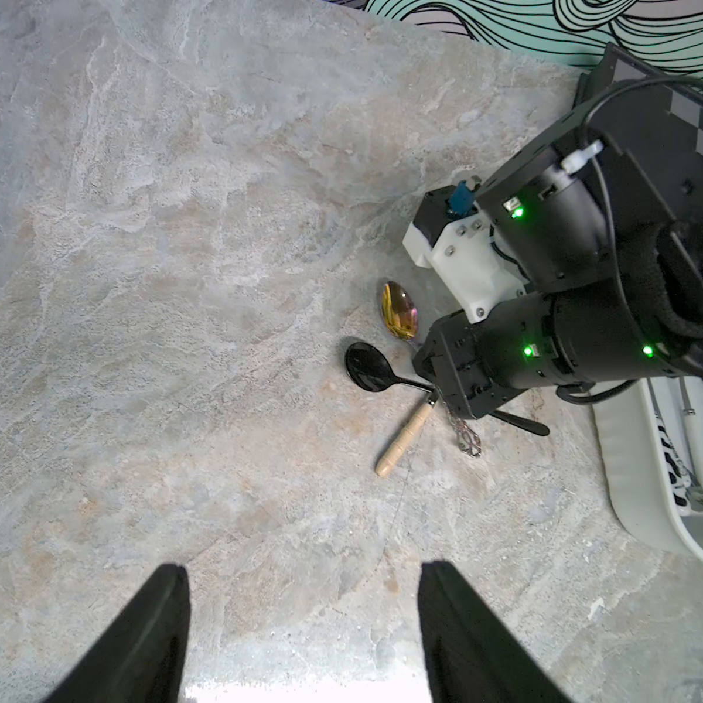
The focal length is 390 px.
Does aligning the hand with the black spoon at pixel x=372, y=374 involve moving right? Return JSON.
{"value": true}
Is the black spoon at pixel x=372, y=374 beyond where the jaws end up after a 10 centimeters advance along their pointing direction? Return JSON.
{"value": true}
